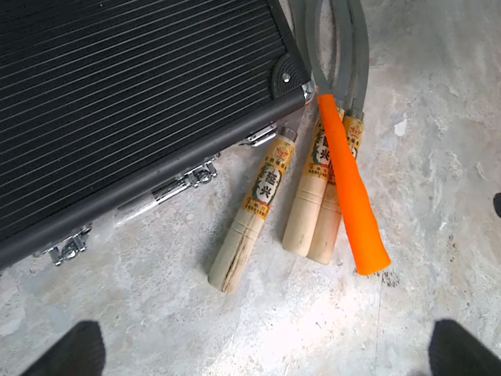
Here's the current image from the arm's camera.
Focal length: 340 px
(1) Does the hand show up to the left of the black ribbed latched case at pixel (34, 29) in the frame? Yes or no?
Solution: No
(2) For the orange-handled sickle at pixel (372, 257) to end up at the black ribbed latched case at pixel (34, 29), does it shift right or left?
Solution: left
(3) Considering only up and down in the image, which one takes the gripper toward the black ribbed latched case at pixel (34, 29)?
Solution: up
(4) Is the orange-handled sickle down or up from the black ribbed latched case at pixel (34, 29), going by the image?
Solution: down
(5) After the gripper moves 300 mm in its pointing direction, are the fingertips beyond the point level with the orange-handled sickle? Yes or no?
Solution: Yes
